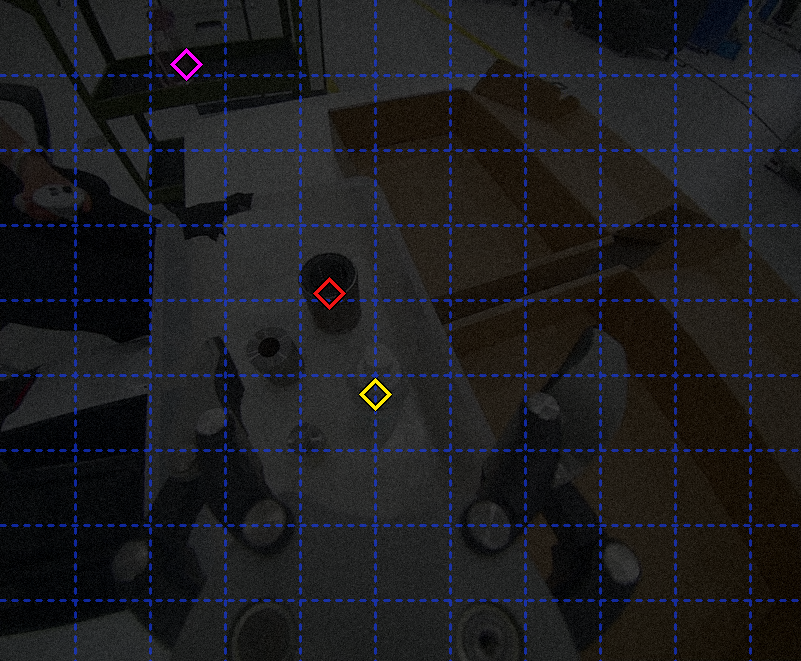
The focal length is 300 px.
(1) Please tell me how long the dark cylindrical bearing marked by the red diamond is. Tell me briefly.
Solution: close to 8.0 cm
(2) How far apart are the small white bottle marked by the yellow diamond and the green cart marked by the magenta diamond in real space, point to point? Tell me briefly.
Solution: 129.4 cm or so.
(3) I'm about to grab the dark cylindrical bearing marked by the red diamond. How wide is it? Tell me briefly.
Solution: I'd estimate 4.8 cm.
